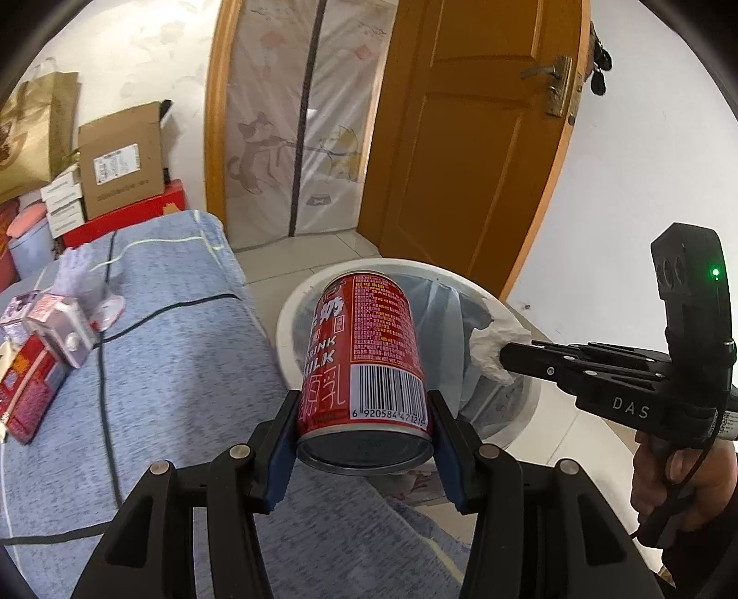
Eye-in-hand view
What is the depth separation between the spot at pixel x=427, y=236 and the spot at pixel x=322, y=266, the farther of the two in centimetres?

Roughly 26.3 cm

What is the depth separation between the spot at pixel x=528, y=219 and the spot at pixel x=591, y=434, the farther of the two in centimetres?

Roughly 17.4 cm

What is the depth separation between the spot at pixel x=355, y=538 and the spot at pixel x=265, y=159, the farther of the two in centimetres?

Roughly 93.2 cm

